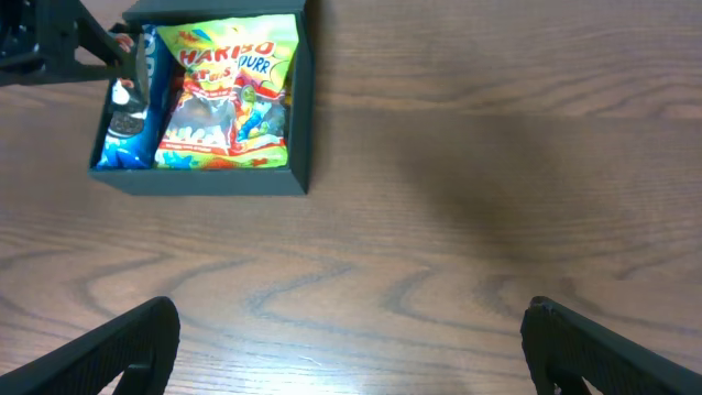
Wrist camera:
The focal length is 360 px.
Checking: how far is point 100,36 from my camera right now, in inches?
10.7
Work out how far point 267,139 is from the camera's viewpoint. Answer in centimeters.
33.1
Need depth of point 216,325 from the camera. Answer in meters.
0.357
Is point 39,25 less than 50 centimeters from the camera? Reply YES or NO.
YES
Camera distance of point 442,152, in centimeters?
39.6
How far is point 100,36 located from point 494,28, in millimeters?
416
